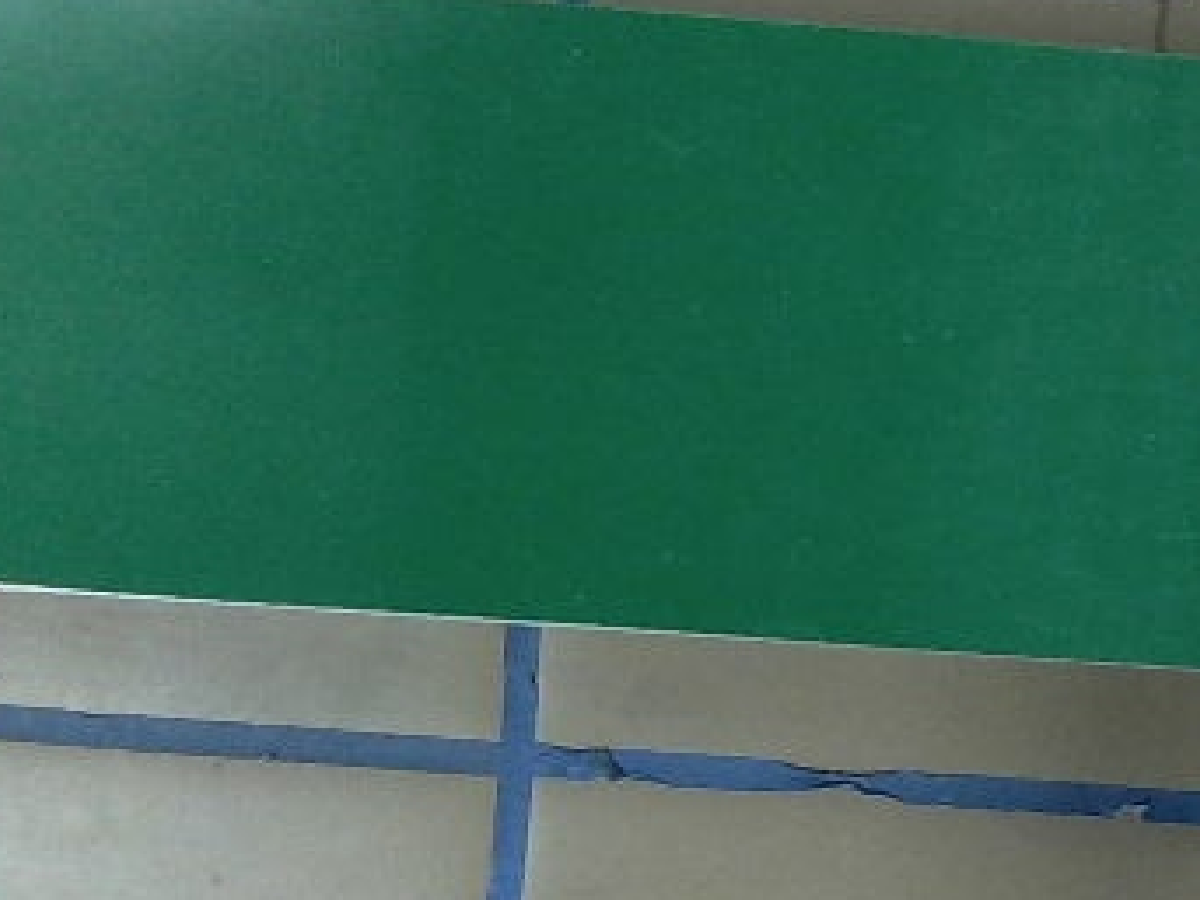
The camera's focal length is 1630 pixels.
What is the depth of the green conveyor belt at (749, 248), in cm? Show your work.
Physical size ≈ 14.7 cm
Edge pixels: (719, 633), (767, 26)
Size in the image = √((767 − 719)² + (633 − 26)²) = 609 px
Depth = focal length × physical size / size in the image = 1630 × 14.7 / 609 = 39.3 cm
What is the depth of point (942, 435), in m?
0.398
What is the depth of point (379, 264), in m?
0.390
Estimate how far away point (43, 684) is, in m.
0.458
